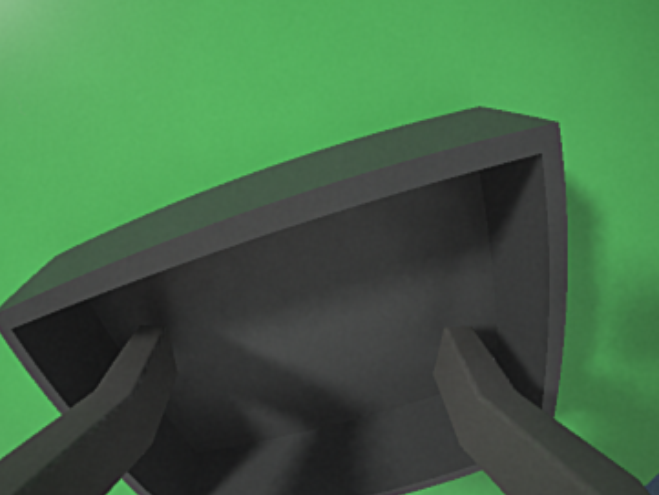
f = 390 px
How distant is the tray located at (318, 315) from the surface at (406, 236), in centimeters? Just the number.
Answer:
3.6
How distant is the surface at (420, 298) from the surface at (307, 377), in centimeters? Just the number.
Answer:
4.7
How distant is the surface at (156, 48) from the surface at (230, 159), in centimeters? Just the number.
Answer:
3.8
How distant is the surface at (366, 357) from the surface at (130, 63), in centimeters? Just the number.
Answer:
11.6
